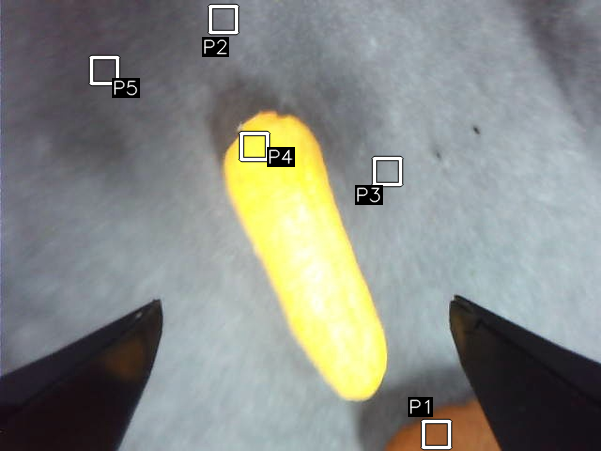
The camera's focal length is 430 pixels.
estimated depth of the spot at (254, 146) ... 17.2 cm.
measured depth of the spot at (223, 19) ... 19.6 cm.
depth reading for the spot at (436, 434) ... 22.7 cm.
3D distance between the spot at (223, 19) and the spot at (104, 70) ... 5.8 cm.
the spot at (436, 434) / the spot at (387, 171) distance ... 14.1 cm.
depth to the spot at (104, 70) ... 18.8 cm.
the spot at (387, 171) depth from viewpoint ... 21.7 cm.
